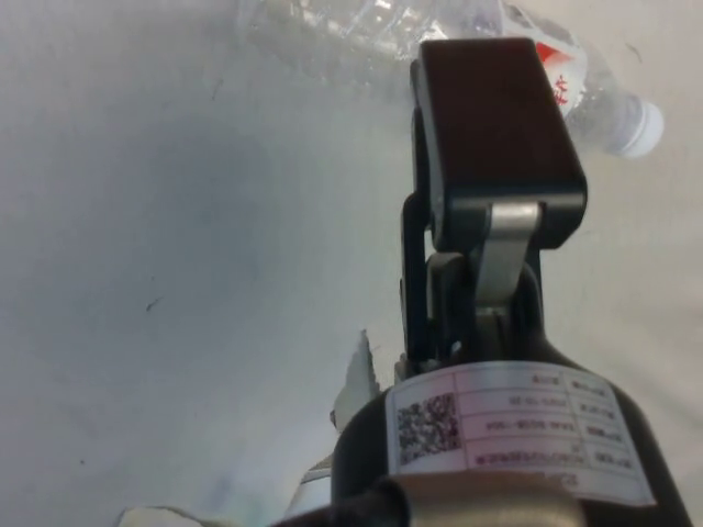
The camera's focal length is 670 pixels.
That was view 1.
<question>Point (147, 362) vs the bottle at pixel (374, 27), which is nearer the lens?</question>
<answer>bottle at pixel (374, 27)</answer>
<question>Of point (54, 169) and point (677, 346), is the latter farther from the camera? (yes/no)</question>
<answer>Yes</answer>
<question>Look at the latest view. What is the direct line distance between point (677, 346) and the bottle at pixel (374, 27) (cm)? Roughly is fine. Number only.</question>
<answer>42</answer>
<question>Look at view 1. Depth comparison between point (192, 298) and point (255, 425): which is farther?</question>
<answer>point (255, 425)</answer>
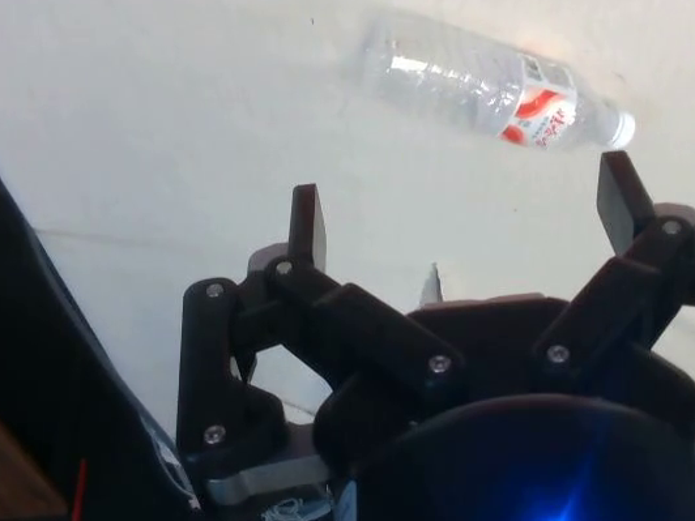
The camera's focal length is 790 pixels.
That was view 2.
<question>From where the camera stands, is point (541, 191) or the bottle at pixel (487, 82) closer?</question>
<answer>bottle at pixel (487, 82)</answer>
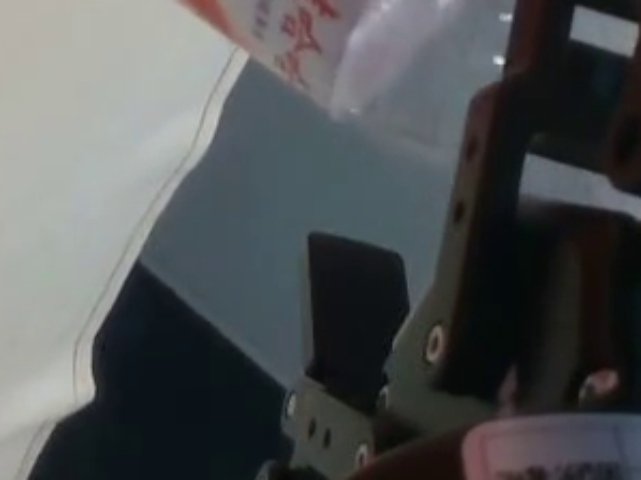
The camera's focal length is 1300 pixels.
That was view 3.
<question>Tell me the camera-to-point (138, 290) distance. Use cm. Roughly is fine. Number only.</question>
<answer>158</answer>
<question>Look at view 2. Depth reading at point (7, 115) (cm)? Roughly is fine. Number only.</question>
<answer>66</answer>
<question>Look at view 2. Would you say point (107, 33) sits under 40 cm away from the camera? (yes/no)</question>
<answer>No</answer>
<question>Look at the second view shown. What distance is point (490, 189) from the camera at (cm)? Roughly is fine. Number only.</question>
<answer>75</answer>
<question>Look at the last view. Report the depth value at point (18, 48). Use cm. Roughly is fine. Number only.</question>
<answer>50</answer>
